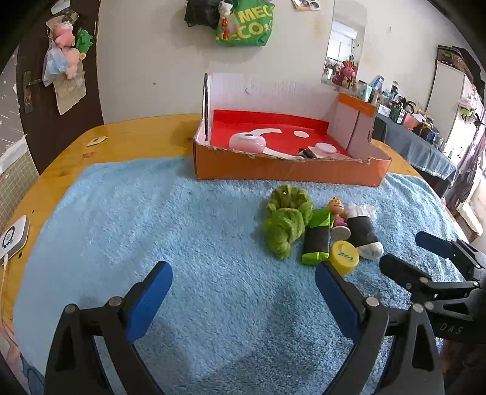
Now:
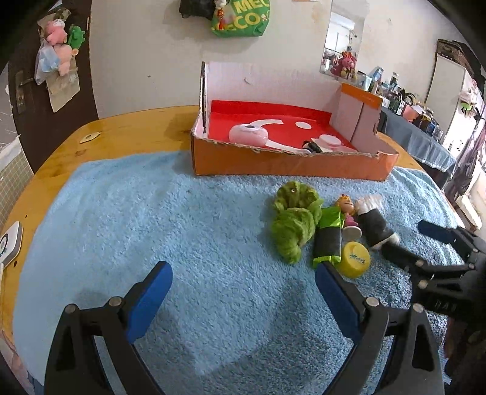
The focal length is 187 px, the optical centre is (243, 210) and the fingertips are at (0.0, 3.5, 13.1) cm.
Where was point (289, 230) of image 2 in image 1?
[279, 228]
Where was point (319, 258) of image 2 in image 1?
[308, 254]
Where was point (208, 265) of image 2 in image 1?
[205, 257]
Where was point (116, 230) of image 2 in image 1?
[122, 225]
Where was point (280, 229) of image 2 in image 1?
[272, 227]
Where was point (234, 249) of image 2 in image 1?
[229, 244]
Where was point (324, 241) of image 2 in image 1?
[314, 240]
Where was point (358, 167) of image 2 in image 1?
[350, 173]
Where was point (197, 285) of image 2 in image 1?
[194, 275]
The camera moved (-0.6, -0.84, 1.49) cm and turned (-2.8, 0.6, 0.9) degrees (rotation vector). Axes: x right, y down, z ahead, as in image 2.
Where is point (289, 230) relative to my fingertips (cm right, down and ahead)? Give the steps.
In image 1: (279, 228)
Lens distortion: small
With the camera's turn undone = (279, 228) rotated by (2.8, -0.6, -0.9) degrees = (277, 218)
Shift in x = 277 - 289 = -12 px
Pixels from centre = 277 - 243 = 34 px
Depth = (focal length * move right - pixels from centre * move ahead) / shift = (187 * (-0.6) - 34 * 1.49) / (-12) = (-112.2 - 50.66) / (-12) = -162.86 / (-12) = 13.6 cm
Right of the camera = (x - centre x) * depth / focal length = (289 - 243) * 13.6 / 187 = 3.3 cm
Down from the camera = (y - centre y) * depth / focal length = (230 - 210) * 13.6 / 187 = 1.5 cm
From the fingertips = (right, down, depth) - fingertips = (3.3, 1.5, 13.6) - (0.0, 3.5, 13.1) = (3.3, -2.0, 0.5) cm
If I closed now, would that point be between the fingertips? maybe
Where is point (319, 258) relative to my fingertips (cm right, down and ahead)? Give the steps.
In image 1: (308, 254)
Lens distortion: small
With the camera's turn undone = (308, 254) rotated by (2.8, -0.6, -0.9) degrees = (306, 243)
Shift in y = 243 - 258 = -15 px
Pixels from centre = 243 - 210 = 33 px
Depth = (focal length * move down - pixels from centre * move ahead) / shift = (187 * (-0.84) - 33 * 1.49) / (-15) = (-157.08 - 49.17) / (-15) = -206.25 / (-15) = 13.8 cm
Right of the camera ~ 6.1 cm
Down from the camera ~ 3.9 cm
From the fingertips = (right, down, depth) - fingertips = (6.1, 3.9, 13.8) - (0.0, 3.5, 13.1) = (6.1, 0.4, 0.7) cm
If I closed now, would that point be between the fingertips? no
